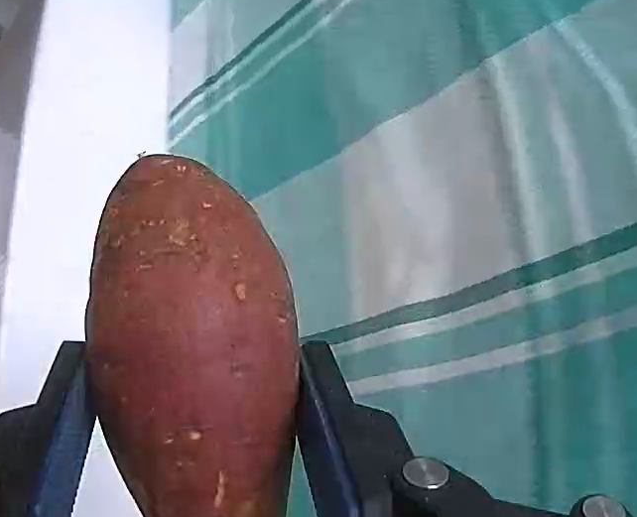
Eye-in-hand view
Point to the reddish sweet potato.
Answer:
(194, 371)
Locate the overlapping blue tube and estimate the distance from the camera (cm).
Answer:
not found
